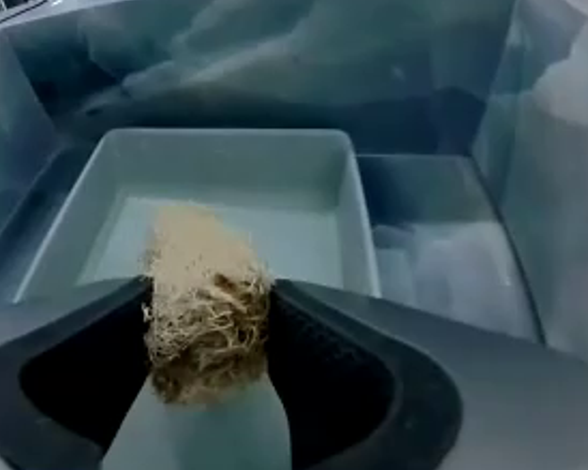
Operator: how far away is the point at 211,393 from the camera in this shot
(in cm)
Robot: 10.2 centimetres.
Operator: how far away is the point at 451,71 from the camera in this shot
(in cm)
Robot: 17.7 centimetres.
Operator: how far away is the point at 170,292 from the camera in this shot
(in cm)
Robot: 9.4 centimetres.
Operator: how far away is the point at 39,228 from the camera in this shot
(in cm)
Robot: 18.5 centimetres.
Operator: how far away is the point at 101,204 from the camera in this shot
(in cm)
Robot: 18.3 centimetres.
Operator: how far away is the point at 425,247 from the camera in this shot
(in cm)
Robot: 19.9 centimetres.
